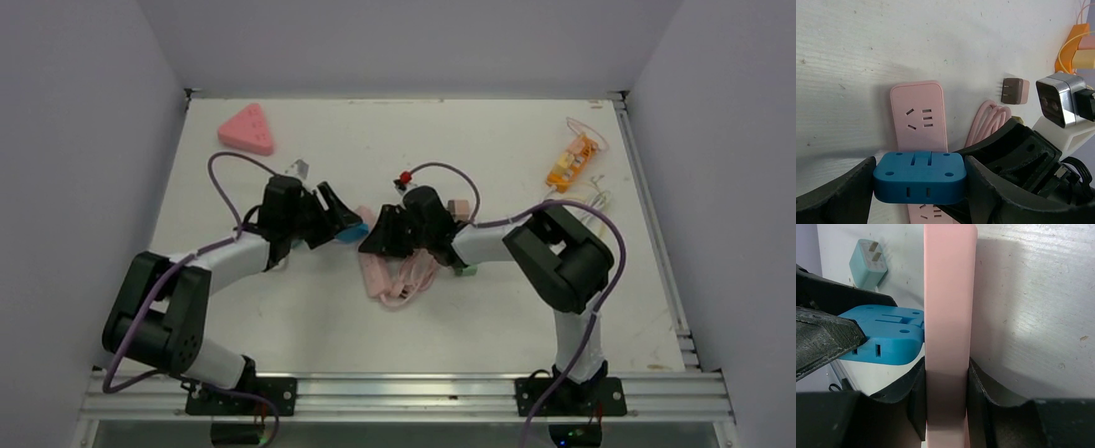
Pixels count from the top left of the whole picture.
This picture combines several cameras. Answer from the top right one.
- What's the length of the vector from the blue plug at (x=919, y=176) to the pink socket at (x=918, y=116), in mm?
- The distance is about 56 mm.
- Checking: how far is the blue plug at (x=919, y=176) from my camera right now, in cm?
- It's roughly 13.0 cm from the lens.
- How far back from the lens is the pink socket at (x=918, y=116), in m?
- Approximately 0.169 m.
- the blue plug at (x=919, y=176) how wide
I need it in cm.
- It measures about 5.8 cm.
